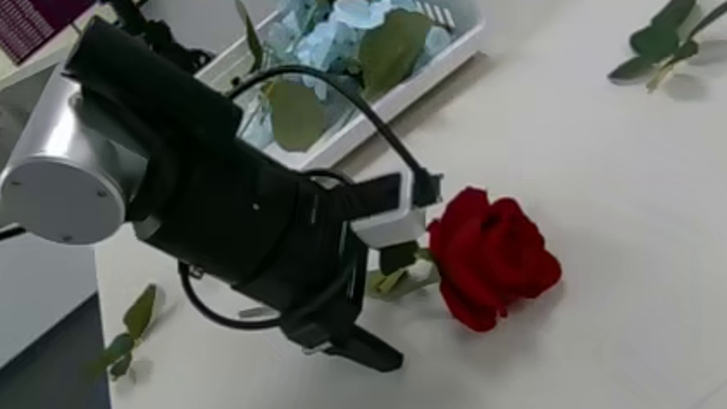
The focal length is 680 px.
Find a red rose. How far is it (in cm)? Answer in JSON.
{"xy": [481, 259], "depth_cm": 43.9}
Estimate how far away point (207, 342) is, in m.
0.658
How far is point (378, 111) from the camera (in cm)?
70.9
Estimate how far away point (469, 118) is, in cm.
67.7
